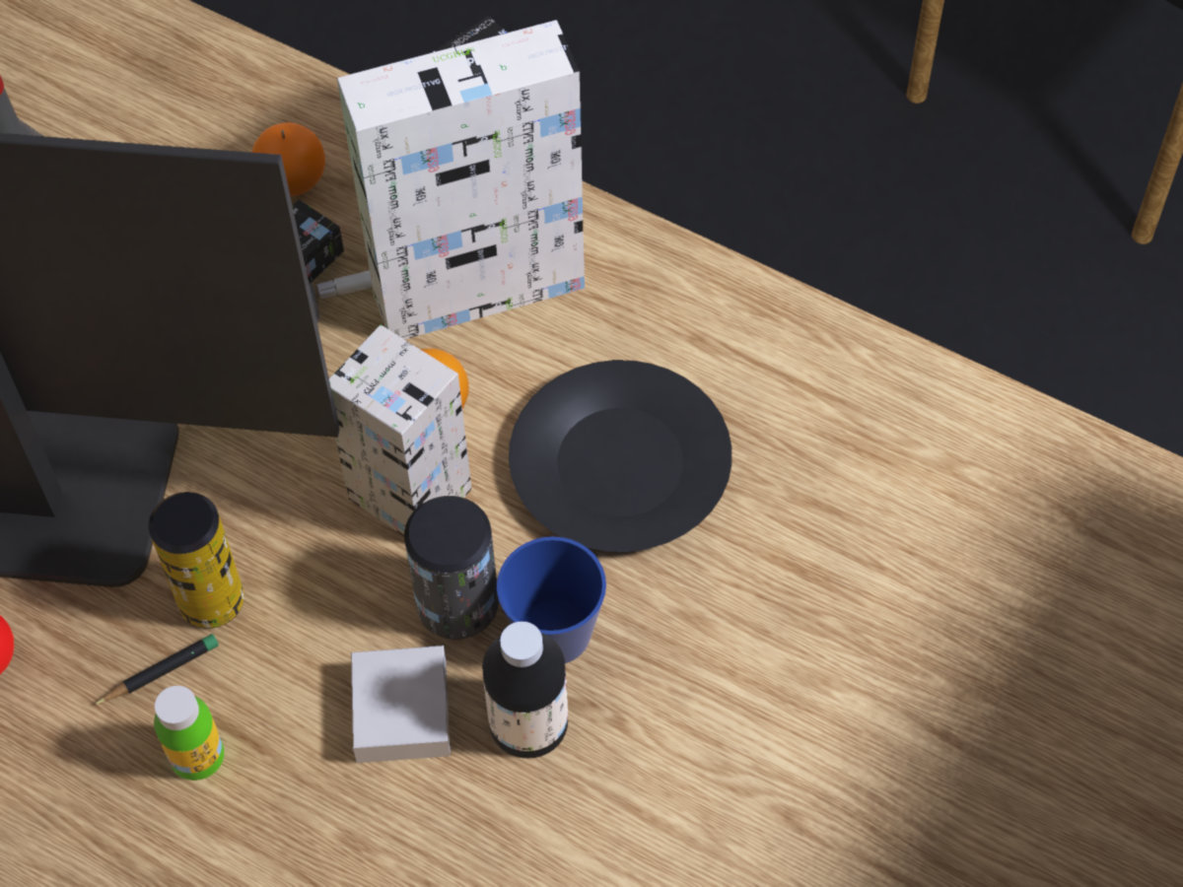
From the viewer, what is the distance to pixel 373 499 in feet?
5.723

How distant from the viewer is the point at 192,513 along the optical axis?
5.321 feet

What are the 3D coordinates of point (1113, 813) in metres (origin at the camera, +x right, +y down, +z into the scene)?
(0.394, 0.280, 1.632)

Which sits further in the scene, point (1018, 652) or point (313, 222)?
point (313, 222)

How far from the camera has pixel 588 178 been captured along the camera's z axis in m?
2.997

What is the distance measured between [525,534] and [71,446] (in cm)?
38.8

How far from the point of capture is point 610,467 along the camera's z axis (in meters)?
1.789

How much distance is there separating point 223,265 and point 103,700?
1.326 ft

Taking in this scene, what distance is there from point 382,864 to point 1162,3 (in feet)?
6.760

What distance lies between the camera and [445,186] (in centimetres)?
170.5

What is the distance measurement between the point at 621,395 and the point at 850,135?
1316 millimetres

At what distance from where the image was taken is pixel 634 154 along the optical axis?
301.8 cm

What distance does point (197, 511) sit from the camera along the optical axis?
162.3cm

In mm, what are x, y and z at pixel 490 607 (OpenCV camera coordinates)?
(-79, 129, 1696)

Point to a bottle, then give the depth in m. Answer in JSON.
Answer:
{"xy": [525, 691], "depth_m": 1.570}

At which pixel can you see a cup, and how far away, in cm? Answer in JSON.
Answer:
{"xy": [554, 590], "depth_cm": 171.7}

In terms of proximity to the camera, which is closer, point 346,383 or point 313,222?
point 346,383

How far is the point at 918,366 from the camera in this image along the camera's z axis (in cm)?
184.2

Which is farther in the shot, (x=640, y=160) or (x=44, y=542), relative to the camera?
(x=640, y=160)
